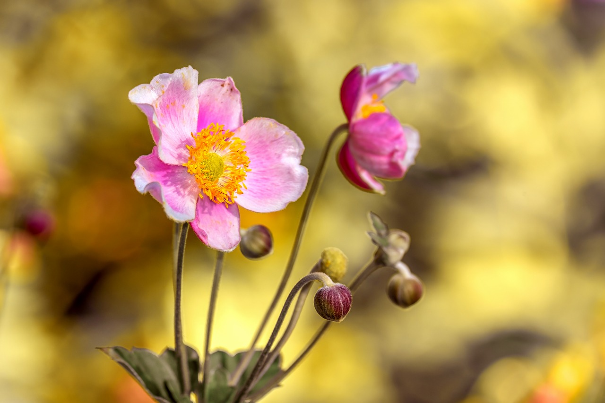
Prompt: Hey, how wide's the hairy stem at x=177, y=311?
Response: 0.2 centimetres

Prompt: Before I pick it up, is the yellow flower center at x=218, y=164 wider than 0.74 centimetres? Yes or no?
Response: Yes

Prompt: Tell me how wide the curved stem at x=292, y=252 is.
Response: 0.2 centimetres

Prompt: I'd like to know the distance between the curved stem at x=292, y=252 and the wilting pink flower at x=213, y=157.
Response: 3.9 centimetres

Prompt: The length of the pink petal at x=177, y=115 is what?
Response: 2.7 centimetres

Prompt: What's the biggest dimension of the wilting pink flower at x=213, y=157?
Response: 5.3 centimetres

